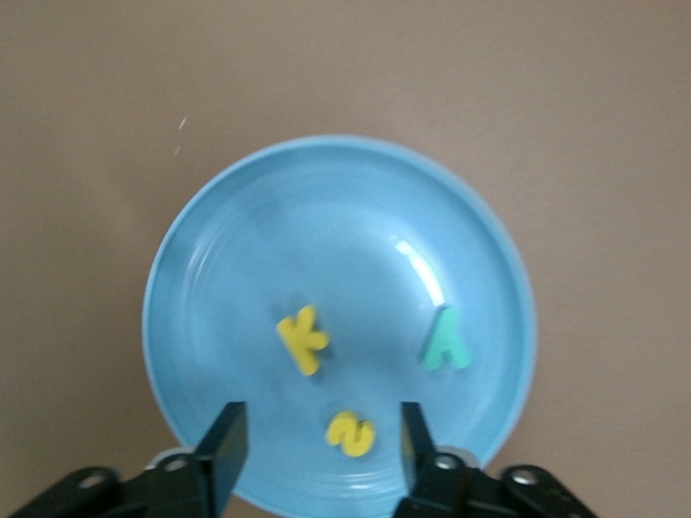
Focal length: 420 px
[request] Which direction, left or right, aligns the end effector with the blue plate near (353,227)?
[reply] To bring the tool in line with the blue plate, nudge it right.
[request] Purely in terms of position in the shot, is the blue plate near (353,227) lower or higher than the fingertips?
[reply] In the shot, the blue plate near (353,227) appears higher than the fingertips.
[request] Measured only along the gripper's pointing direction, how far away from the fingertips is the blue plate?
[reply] Along the tool axis, the blue plate sits beyond the tool tip by 69 millimeters.
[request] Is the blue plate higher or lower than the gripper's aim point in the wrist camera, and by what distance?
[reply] The TCP, moving up or down in the tool frame to center on the blue plate, needs to go 76 millimeters up.
